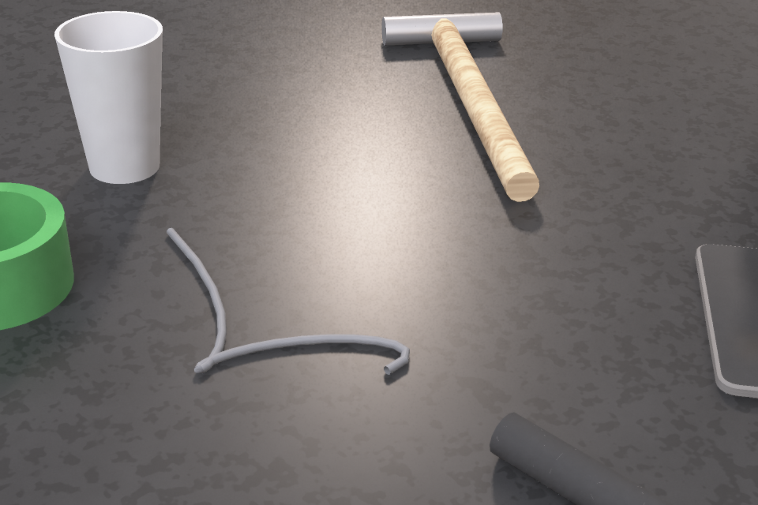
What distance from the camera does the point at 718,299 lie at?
2.361 ft

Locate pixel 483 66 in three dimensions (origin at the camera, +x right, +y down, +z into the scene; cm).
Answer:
(9.5, -16.8, 103.0)

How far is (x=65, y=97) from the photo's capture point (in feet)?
3.15

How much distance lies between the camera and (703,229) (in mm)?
805

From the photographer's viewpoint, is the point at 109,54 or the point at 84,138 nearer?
the point at 109,54

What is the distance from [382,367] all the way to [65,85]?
0.46 metres

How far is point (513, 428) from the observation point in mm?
591

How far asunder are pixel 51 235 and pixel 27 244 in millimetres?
16

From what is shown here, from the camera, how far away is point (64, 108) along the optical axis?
942 mm

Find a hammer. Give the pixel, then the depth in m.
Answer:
(470, 86), 0.938 m

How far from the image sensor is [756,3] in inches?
46.31

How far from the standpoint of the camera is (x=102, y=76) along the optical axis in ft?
2.57

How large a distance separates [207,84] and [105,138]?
0.19 metres

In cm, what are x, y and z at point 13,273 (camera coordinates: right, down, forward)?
(-21.7, 1.2, 67.6)

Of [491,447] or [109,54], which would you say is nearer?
[491,447]

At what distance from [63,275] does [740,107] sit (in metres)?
0.58

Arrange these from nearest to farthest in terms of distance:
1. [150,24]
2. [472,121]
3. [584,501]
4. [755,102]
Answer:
[584,501]
[150,24]
[472,121]
[755,102]

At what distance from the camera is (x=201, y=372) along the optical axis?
660 millimetres
